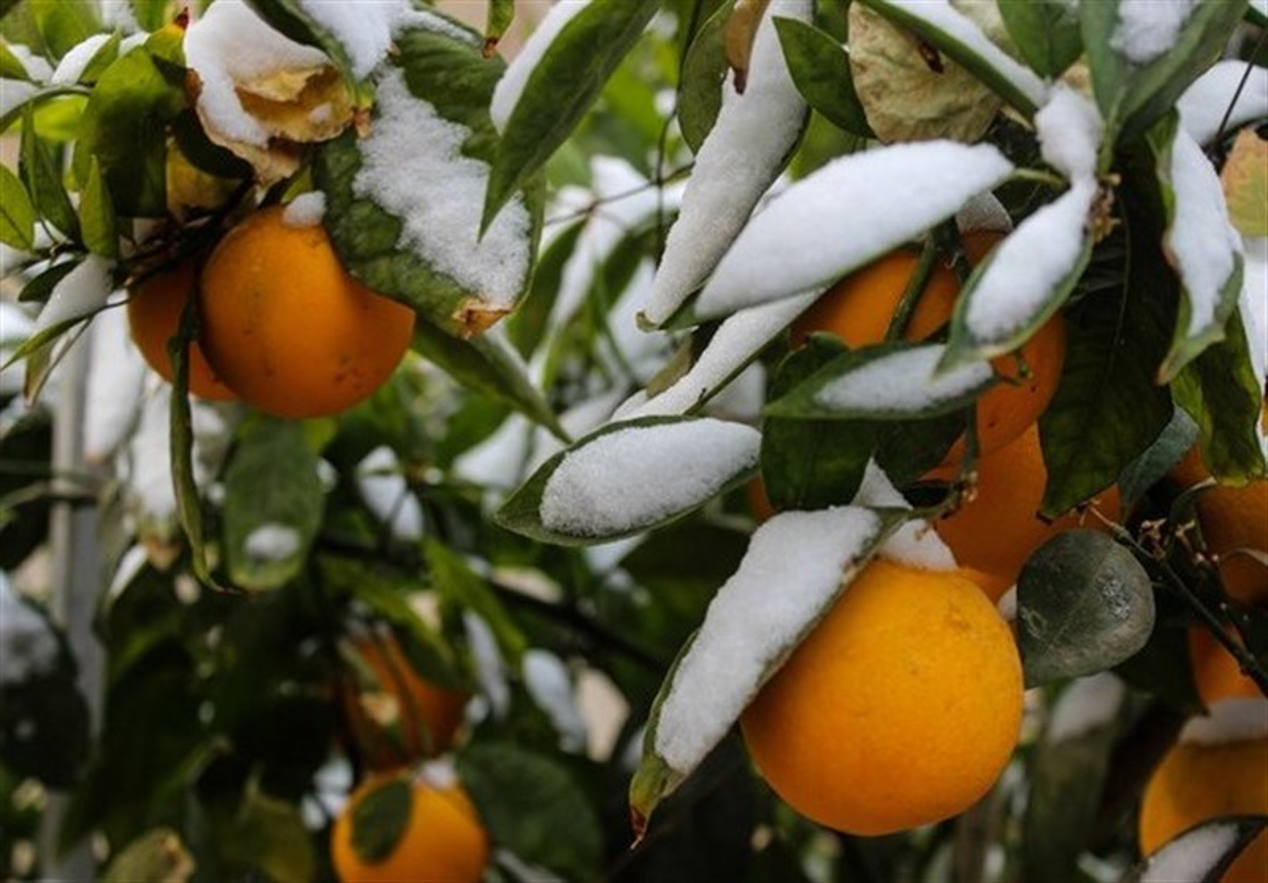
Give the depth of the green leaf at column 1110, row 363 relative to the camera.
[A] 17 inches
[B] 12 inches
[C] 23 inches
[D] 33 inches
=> D
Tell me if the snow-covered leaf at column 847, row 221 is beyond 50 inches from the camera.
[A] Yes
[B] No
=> B
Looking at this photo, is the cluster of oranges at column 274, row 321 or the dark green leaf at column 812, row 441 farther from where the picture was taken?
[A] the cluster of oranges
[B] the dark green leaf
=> A
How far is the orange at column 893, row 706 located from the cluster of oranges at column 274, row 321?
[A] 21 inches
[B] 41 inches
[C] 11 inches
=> C
